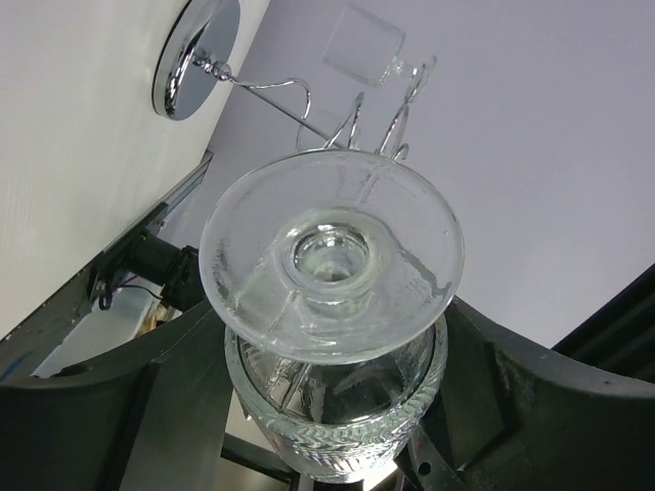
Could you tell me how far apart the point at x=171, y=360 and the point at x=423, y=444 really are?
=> roughly 17.8 centimeters
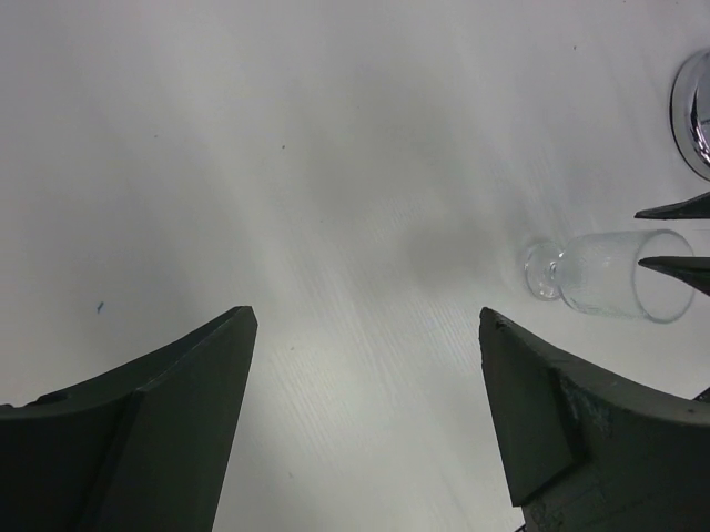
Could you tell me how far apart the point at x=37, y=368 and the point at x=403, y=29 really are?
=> roughly 39.4 centimeters
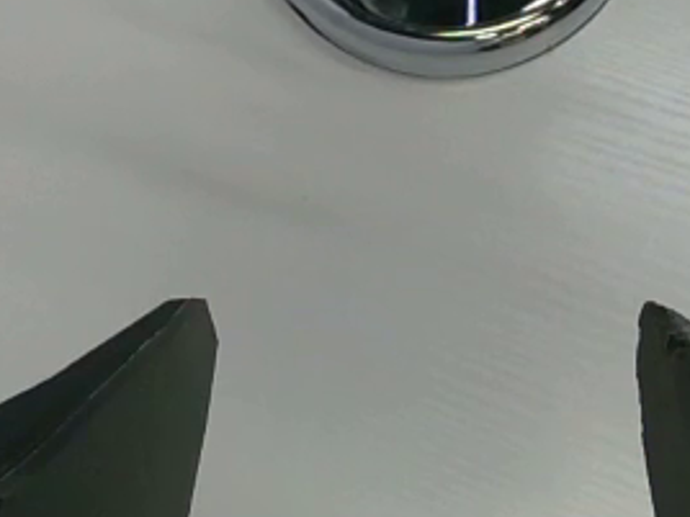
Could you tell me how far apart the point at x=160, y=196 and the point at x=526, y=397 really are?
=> roughly 14.8 centimeters
